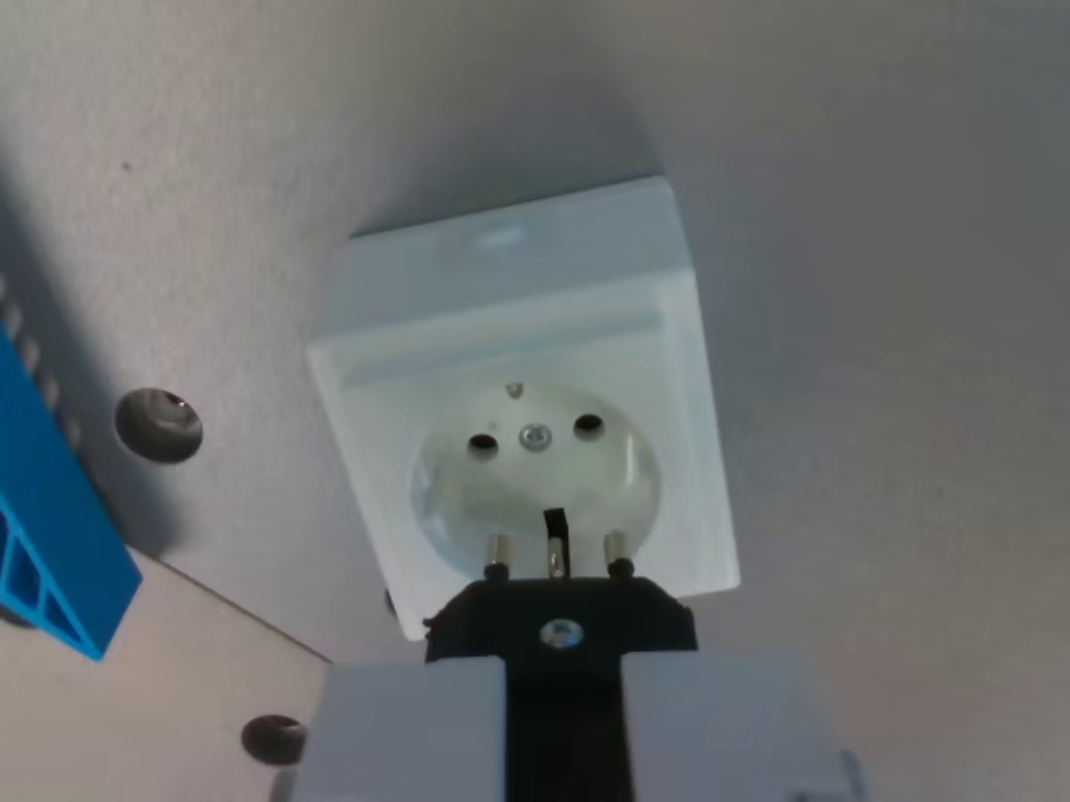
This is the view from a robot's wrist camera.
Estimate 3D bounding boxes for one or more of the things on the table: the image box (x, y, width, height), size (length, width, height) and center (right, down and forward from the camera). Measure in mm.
- white power socket: [308, 179, 431, 461], [58, 58, 48], [0, 0, 183] mm

